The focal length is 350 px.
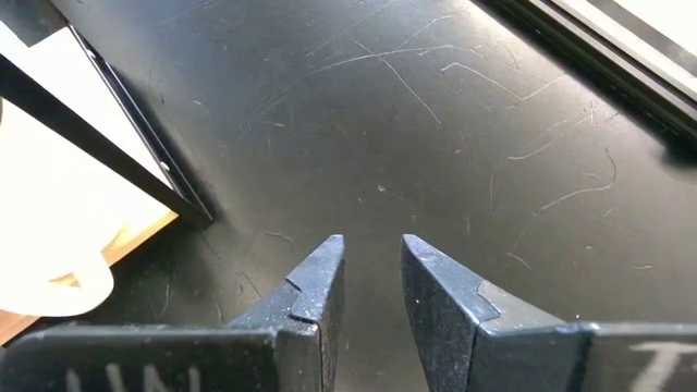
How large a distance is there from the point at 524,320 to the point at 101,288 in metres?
0.221

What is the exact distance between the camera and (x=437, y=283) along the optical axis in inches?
3.03

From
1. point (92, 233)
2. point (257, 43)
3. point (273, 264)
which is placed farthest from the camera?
point (257, 43)

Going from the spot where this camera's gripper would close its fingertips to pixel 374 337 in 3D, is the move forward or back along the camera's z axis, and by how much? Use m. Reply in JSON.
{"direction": "forward", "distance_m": 0.126}

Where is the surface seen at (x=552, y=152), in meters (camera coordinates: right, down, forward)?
(0.156, -0.033, 0.266)

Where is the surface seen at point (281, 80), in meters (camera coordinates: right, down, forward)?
(-0.057, -0.103, 0.313)

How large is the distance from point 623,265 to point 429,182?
14.0cm

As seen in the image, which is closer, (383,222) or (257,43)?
(383,222)

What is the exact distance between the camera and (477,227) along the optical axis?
0.253m

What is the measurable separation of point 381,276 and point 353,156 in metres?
0.095

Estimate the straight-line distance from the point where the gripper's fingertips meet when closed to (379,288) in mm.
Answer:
145

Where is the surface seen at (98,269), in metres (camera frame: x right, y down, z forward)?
(-0.143, 0.042, 0.203)

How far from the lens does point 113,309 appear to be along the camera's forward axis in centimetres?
26.0

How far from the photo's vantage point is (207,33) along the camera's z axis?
0.342 meters

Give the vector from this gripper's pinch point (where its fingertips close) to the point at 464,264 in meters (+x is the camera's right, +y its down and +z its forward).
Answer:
(0.072, 0.028, 0.137)

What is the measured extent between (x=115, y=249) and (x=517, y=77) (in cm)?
32.5

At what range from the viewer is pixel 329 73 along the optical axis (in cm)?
31.1

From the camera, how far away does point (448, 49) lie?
30.6cm

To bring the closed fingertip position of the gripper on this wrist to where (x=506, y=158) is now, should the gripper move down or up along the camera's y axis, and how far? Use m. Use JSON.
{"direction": "up", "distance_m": 0.048}

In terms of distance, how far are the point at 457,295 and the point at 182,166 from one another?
278 millimetres

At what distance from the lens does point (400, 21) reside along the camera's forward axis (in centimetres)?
32.4

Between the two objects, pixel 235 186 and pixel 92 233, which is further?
pixel 235 186

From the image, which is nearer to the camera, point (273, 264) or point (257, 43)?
point (273, 264)

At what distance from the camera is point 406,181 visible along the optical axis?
0.270 metres

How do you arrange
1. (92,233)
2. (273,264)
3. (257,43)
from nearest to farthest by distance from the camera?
(92,233), (273,264), (257,43)

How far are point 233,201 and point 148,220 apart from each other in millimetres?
63

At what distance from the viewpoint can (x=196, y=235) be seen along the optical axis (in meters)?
0.272
